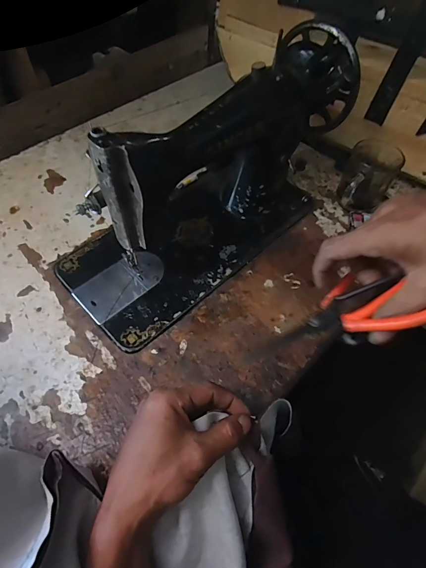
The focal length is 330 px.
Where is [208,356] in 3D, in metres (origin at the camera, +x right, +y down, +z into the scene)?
(-0.005, 0.084, 0.382)

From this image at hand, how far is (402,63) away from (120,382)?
1.811 feet

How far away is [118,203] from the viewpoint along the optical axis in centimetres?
32.9

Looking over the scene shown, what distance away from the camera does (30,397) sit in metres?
0.349

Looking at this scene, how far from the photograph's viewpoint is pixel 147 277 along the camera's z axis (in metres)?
0.434

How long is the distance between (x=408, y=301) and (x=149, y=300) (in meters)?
0.285

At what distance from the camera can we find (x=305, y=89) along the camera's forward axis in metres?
0.401

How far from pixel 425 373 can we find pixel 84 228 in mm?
1192

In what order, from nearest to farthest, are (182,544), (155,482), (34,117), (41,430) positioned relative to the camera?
(155,482)
(182,544)
(41,430)
(34,117)

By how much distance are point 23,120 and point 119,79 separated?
0.762 feet

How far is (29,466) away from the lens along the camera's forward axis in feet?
0.938

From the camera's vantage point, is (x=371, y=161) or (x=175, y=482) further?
(x=371, y=161)

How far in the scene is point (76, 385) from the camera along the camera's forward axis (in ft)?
1.171

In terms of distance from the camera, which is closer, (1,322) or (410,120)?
(1,322)

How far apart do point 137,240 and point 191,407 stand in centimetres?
19.6

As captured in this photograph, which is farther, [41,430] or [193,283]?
[193,283]

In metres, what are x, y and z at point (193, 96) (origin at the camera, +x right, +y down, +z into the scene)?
(-0.038, -0.376, 0.656)

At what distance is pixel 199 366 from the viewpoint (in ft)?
1.232

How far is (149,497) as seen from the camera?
0.231 meters

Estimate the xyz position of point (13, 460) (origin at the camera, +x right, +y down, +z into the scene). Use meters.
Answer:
(-0.169, 0.149, 0.277)

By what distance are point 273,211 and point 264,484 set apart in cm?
36.3

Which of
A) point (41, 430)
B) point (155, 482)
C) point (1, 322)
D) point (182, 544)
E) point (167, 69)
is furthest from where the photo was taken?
point (167, 69)

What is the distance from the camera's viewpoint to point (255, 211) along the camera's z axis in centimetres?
49.4
